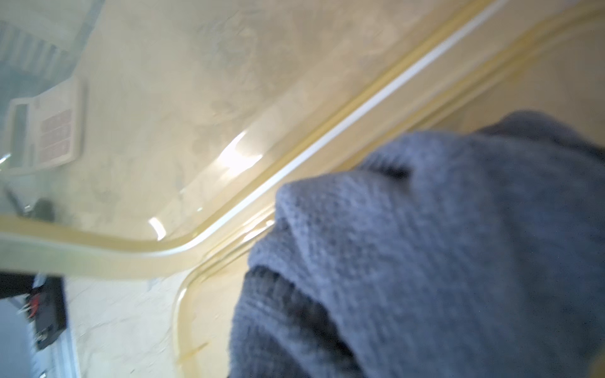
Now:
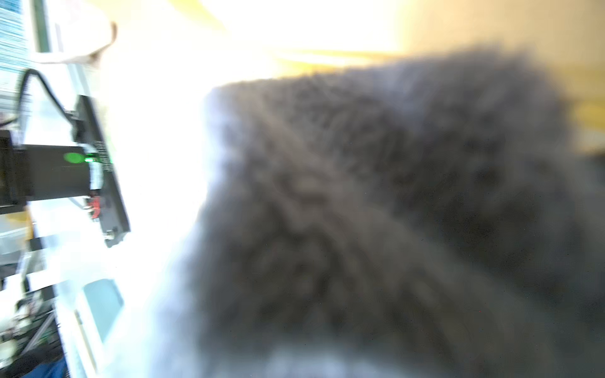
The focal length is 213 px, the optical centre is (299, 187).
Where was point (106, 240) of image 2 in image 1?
[38, 342]
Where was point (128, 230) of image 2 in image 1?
[64, 327]
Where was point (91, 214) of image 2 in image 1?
[28, 312]
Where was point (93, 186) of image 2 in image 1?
[35, 284]
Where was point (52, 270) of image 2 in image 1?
out of view
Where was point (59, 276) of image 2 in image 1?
out of view
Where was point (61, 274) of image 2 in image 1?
out of view
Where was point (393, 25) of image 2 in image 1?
[245, 171]
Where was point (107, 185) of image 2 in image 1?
[50, 280]
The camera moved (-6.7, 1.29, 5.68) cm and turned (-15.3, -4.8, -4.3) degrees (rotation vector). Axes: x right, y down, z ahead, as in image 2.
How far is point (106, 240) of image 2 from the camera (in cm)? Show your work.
Same point in image 1: (38, 342)
Lens distortion: small, but non-square pixels can throw off triangulation
Depth ≈ 29.1 cm
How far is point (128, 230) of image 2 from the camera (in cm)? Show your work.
Same point in image 1: (64, 327)
Lens distortion: small, but non-square pixels can throw off triangulation
Depth ≈ 26.7 cm
